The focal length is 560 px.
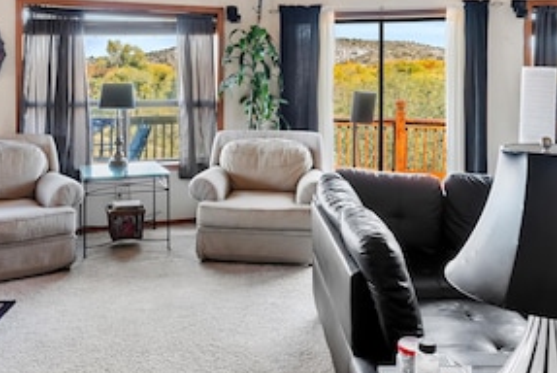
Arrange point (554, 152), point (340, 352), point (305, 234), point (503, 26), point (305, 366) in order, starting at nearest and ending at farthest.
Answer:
point (554, 152), point (340, 352), point (305, 366), point (305, 234), point (503, 26)

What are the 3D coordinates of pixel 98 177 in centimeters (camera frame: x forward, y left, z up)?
(452, 148, 9)

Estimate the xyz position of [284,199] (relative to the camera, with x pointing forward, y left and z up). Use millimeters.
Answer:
(4561, -34, -78)

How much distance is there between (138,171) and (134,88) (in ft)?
3.02

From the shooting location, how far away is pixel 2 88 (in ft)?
15.7

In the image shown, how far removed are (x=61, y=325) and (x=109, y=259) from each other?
47.6 inches

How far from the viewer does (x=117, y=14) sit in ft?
16.5

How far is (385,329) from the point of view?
2051 millimetres

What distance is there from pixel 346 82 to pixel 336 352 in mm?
3561

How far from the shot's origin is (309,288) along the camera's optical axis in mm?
3950

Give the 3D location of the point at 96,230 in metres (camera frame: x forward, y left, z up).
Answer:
(5.24, 1.70, -0.38)

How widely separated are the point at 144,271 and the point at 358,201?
2042 mm

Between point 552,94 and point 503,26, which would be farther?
point 503,26

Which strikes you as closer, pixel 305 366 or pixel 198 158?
pixel 305 366

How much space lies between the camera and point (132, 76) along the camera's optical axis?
5257mm

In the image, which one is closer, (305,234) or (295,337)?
(295,337)

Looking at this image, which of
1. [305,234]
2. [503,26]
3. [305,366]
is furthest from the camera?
[503,26]

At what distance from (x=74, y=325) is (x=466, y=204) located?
228cm

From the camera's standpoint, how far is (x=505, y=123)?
5.36 metres

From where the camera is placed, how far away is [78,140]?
16.7 ft

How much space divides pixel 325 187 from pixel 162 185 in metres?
2.68

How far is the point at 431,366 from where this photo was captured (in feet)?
4.88

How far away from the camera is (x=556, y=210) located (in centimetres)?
119
